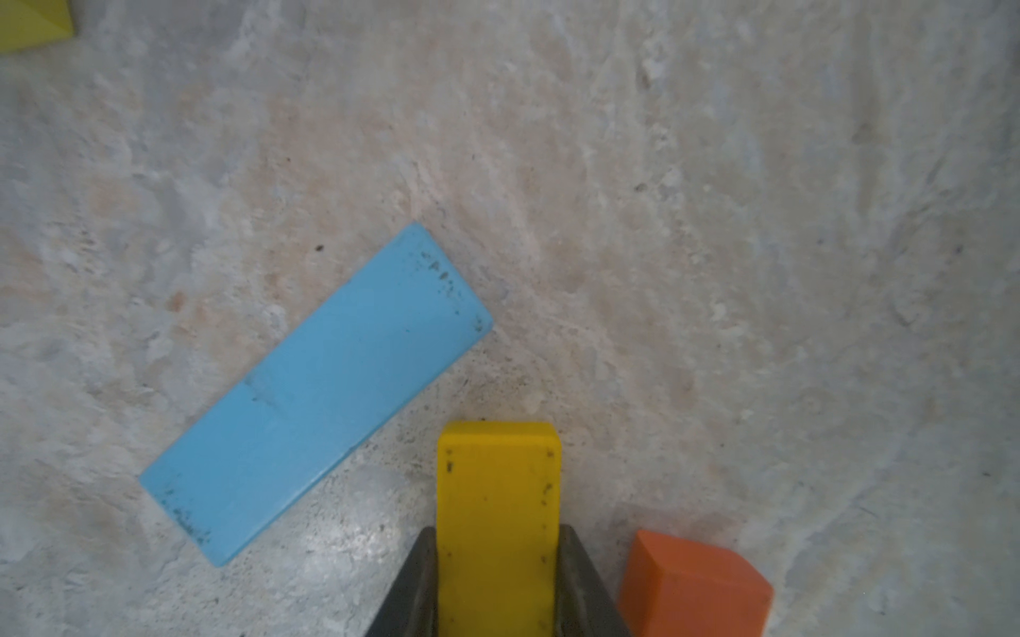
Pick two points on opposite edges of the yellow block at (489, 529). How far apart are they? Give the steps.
Real size ≈ 2.8 cm
Endpoints: (436, 528), (557, 531)
Apparent size = √((557 - 436)² + (531 - 528)²) = 121 px
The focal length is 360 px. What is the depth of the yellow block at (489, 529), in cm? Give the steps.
Depth = focal length × real size / apparent size = 360 × 2.8 / 121 = 8.3 cm
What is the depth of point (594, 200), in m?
0.092
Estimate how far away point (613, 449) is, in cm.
9.7
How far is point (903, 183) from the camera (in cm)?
9.1
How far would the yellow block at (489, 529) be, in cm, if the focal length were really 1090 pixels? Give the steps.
Depth = focal length × real size / apparent size = 1090 × 2.8 / 121 = 25.2 cm
